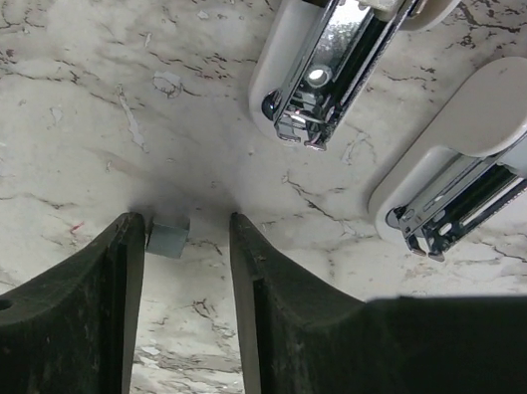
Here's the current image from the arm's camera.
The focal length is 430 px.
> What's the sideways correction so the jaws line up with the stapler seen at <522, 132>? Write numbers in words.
Three inches right
